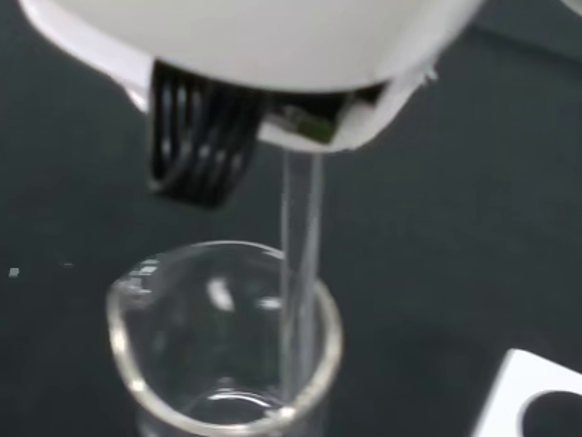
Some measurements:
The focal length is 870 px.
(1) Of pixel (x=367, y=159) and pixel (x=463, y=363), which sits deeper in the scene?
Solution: Pixel (x=367, y=159).
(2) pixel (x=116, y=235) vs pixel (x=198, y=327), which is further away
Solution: Pixel (x=116, y=235).
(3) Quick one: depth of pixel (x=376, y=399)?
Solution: 35.5 cm.
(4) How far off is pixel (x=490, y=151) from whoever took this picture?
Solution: 44.3 cm.
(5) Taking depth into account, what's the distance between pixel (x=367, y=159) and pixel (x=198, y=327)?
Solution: 16.4 cm.
